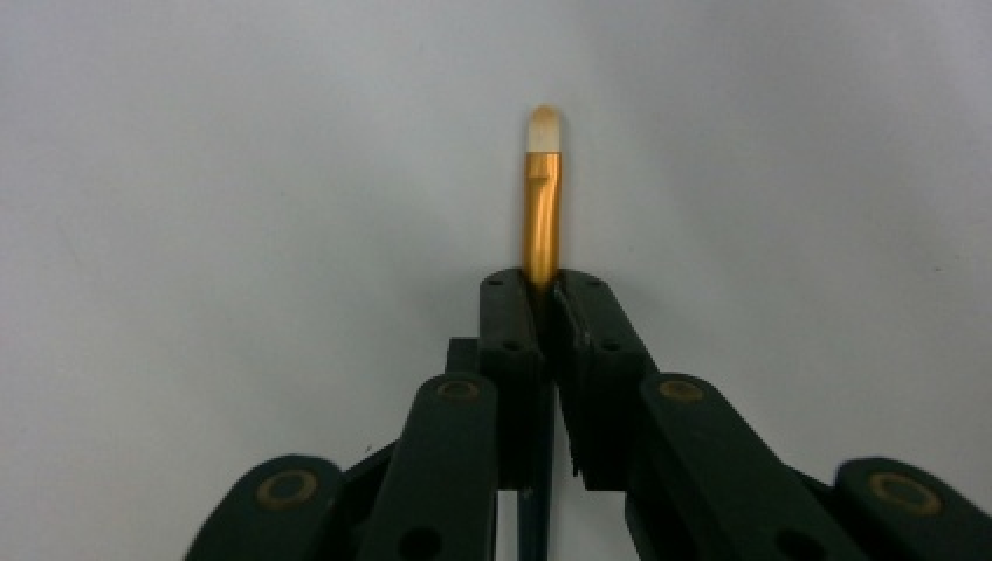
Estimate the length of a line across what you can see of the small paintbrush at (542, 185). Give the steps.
Actual size ≈ 3.5 cm
Edge pixels: (539, 291), (545, 106)
Apparent size = √((545 − 539)² + (291 − 106)²) = 185 px
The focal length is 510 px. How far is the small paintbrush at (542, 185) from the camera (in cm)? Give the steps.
Distance = focal length × actual size / apparent size = 510 × 3.5 / 185 = 9.6 cm
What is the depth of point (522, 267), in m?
0.10
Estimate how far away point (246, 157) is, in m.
0.10
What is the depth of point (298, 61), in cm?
9.7
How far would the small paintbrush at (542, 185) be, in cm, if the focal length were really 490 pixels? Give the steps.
Distance = focal length × actual size / apparent size = 490 × 3.5 / 185 = 9.3 cm
